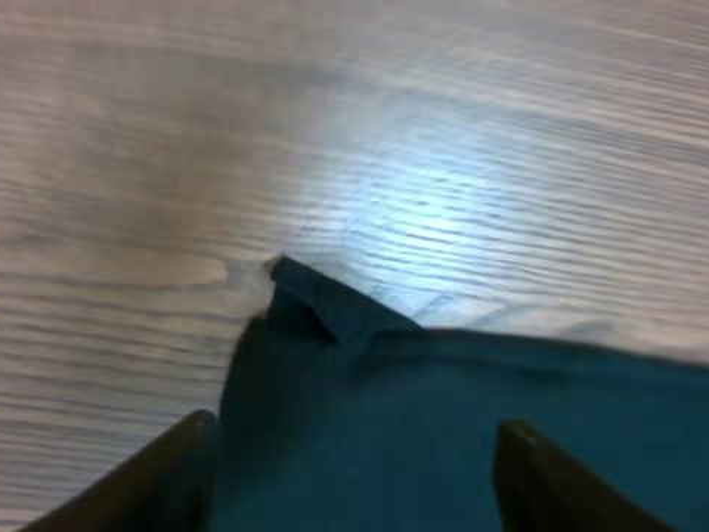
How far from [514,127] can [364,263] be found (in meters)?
0.094

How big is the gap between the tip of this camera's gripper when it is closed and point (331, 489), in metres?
0.150

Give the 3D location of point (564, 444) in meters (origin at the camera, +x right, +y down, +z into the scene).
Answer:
(0.106, 0.089, 0.238)

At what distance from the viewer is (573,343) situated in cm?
23.4

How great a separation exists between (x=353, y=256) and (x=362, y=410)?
7.2 cm

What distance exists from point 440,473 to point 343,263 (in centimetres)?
11.3

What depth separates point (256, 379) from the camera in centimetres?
21.7

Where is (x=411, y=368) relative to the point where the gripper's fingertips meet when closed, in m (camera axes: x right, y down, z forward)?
(0.027, 0.014, 0.130)

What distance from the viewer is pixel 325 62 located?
209 mm

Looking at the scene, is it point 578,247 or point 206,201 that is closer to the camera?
point 206,201

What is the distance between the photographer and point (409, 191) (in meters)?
0.218

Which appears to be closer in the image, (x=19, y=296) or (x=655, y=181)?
(x=19, y=296)

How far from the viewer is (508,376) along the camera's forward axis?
23.1 centimetres

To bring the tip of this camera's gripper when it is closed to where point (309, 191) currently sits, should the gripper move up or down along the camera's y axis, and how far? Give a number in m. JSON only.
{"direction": "up", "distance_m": 0.067}

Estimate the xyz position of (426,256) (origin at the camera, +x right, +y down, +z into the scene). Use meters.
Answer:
(0.033, -0.004, 0.221)

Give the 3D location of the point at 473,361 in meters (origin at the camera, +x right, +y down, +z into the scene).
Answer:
(0.057, 0.046, 0.229)

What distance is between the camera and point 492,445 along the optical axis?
23.4 cm

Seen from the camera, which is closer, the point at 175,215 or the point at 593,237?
the point at 175,215

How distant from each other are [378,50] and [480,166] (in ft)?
0.225

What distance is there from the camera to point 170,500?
70mm

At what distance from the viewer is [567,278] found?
0.756 feet

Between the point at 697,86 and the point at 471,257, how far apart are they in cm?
14.0

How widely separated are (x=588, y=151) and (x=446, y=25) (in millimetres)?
89

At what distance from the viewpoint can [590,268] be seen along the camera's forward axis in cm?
23.1

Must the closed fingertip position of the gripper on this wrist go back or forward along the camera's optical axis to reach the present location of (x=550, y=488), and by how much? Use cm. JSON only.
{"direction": "back", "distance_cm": 2.7}
